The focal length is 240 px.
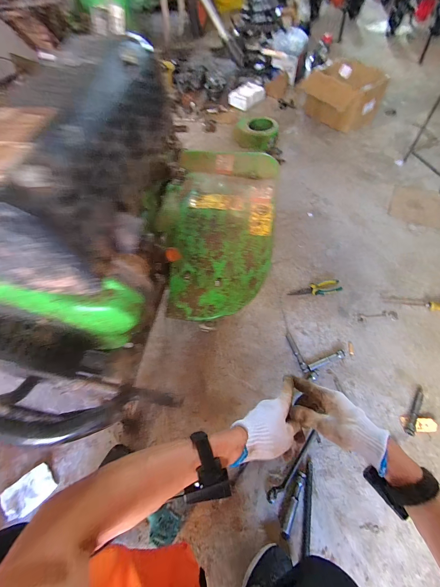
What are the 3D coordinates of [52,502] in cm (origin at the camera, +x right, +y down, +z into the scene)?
(-19.1, 23.9, 27.7)

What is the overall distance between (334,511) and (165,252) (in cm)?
78.1

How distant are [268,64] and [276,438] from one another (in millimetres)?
2614

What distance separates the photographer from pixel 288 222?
1.17 meters

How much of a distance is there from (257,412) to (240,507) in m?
0.41

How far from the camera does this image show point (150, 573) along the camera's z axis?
41.7cm

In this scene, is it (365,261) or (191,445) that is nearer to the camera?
(191,445)

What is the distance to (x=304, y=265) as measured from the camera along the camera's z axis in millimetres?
1052

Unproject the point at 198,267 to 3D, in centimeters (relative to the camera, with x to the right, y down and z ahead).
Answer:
(-4.7, -5.8, 53.5)

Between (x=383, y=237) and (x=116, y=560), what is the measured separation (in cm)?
137.4

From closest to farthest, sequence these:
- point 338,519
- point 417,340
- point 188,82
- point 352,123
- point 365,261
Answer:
1. point 338,519
2. point 417,340
3. point 365,261
4. point 352,123
5. point 188,82

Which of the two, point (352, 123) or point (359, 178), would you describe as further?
point (352, 123)

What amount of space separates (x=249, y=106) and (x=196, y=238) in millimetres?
1644

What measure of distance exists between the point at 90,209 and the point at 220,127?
1.78 metres

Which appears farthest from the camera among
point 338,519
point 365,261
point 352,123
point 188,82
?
point 188,82

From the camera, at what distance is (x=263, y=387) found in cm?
79.4

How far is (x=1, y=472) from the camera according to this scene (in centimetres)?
66.8

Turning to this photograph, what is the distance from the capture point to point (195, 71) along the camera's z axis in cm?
176.3

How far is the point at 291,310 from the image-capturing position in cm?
93.1

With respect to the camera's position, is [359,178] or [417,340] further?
[359,178]

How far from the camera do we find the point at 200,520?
0.63 metres

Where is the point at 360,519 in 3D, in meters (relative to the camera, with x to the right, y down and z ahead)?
(0.360, 0.580, 0.623)

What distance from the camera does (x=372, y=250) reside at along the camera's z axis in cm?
106.1
